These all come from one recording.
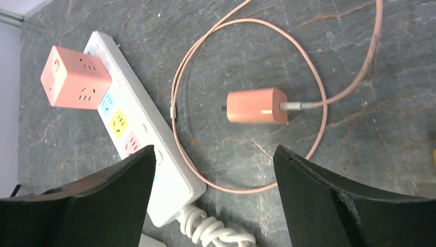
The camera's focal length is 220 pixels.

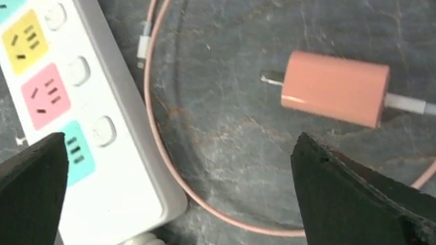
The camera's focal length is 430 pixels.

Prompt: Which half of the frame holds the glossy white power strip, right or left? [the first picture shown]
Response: left

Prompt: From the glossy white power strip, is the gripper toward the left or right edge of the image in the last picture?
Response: right

